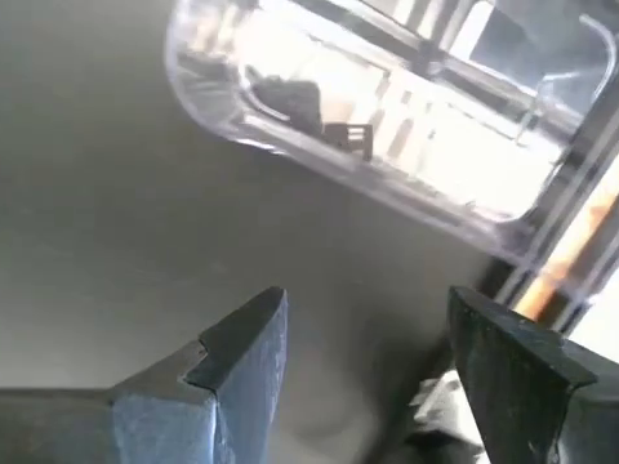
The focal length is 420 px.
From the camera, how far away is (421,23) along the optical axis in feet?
0.86

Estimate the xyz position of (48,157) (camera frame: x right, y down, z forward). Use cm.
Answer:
(-16.8, -4.8, 27.6)

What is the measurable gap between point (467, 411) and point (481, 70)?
25.3cm

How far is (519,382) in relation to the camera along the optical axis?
0.241 ft

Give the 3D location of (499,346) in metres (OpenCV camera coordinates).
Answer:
(0.037, 0.022, 0.080)

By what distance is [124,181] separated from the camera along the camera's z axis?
11.11 inches

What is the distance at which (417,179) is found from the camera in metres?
0.29

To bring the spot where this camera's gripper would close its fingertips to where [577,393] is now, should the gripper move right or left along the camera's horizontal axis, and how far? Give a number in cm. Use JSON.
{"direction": "right", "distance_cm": 2.4}

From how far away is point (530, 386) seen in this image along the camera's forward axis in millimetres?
70

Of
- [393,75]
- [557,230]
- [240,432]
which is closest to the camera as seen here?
[240,432]

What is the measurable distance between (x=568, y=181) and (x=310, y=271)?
19.7cm

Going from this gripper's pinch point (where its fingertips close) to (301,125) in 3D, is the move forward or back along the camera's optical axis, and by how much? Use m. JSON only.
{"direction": "forward", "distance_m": 0.168}

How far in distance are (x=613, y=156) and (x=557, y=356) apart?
28.8 cm

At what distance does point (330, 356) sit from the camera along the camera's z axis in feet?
1.07

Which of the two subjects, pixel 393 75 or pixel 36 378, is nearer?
pixel 393 75

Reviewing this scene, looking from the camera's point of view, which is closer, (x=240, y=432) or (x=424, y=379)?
(x=240, y=432)

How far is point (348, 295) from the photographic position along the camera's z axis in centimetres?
31.4

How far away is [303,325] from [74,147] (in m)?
0.20

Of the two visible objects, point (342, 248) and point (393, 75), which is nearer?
point (393, 75)

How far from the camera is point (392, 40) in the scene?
26.4 cm

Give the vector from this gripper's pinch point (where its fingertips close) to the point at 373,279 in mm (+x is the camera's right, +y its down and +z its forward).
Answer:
(32, 16, 203)

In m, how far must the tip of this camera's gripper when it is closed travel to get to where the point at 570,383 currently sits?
0.05

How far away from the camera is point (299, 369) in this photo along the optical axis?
33.0cm

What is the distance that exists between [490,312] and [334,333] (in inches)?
9.59

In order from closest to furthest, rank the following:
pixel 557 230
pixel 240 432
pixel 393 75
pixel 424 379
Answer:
pixel 240 432 < pixel 393 75 < pixel 557 230 < pixel 424 379

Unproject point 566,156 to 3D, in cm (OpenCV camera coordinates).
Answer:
(18.3, -5.4, 28.8)
